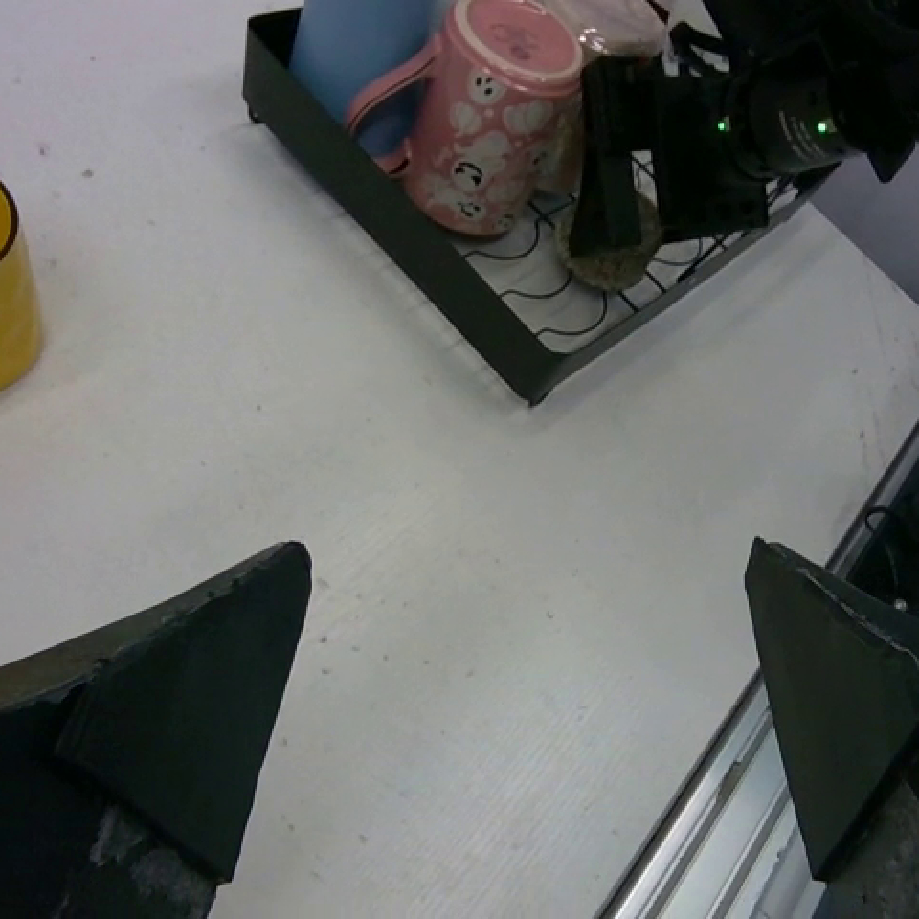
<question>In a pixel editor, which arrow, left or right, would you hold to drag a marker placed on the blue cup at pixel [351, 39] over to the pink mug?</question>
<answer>Right</answer>
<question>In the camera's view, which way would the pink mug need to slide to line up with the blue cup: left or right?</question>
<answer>Left</answer>
